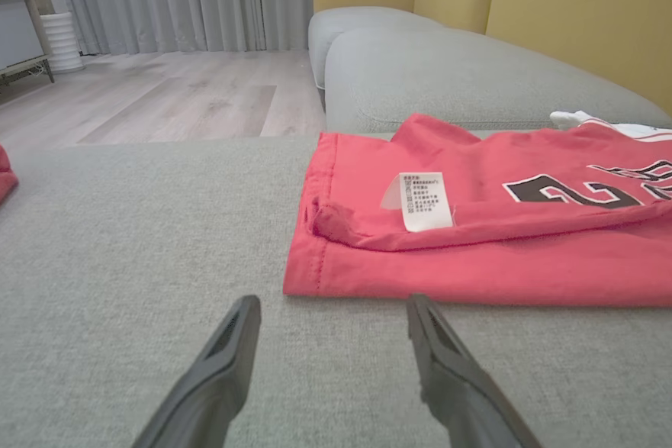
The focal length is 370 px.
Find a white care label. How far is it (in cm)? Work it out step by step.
Location: (424, 202)
Endpoints: (400, 203), (446, 196)
Apparent size = sqrt((446 - 400)^2 + (203 - 196)^2) = 47 px
Actual size ≈ 2.5 cm
Distance from the camera = focal length * actual size / apparent size = 370 * 2.5 / 47 = 19.7 cm
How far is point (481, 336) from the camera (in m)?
0.163
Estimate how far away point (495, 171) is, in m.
0.271
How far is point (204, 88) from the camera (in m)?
2.117
